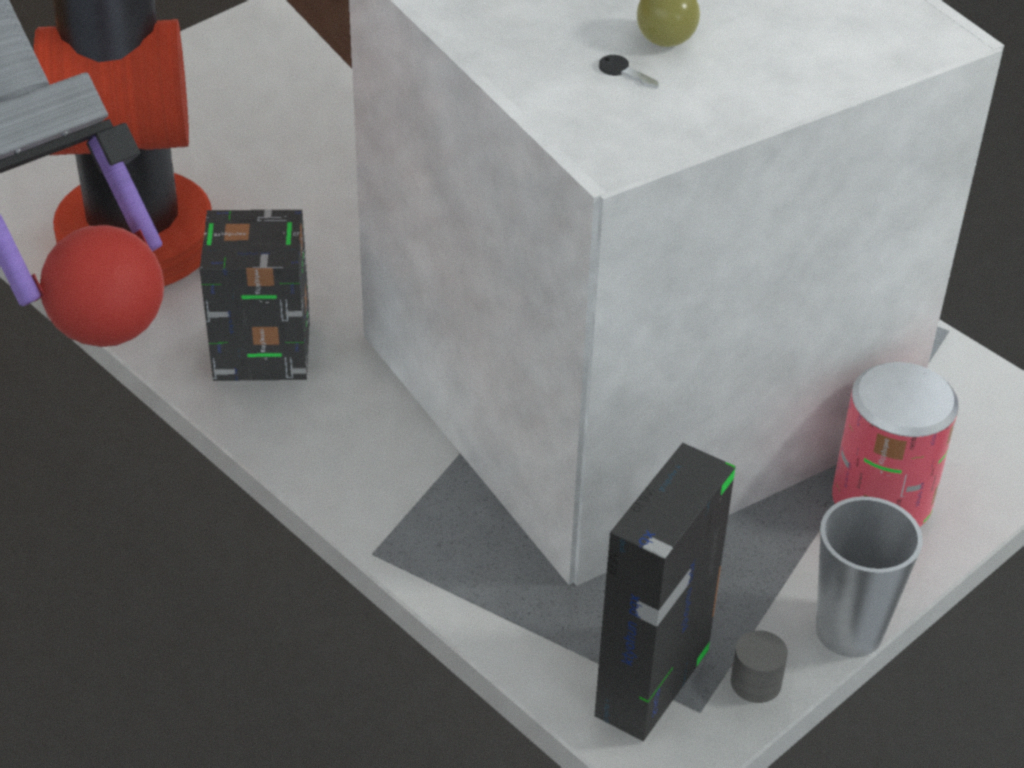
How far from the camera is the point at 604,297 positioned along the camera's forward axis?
3.780ft

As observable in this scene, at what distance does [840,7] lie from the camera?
1250 millimetres

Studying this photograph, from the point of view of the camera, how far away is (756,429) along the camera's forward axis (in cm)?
133.5

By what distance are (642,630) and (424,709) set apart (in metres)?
1.21

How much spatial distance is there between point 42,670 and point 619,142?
1.48 metres

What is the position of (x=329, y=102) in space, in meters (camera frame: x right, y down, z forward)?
(-0.169, -0.260, 1.751)

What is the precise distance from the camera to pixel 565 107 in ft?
3.81

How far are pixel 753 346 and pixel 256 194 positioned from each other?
0.56 metres

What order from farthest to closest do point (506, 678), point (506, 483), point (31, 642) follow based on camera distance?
1. point (31, 642)
2. point (506, 483)
3. point (506, 678)

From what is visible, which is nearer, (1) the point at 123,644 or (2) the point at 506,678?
(2) the point at 506,678

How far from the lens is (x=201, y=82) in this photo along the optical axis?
1.77m

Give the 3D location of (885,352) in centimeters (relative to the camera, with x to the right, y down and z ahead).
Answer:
(26.9, -2.3, 136.5)

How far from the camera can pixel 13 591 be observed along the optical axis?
2.45m

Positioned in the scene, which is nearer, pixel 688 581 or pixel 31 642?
pixel 688 581

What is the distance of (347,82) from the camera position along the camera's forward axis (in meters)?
1.77

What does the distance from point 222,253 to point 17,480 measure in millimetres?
1292

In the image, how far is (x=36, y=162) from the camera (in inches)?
65.96
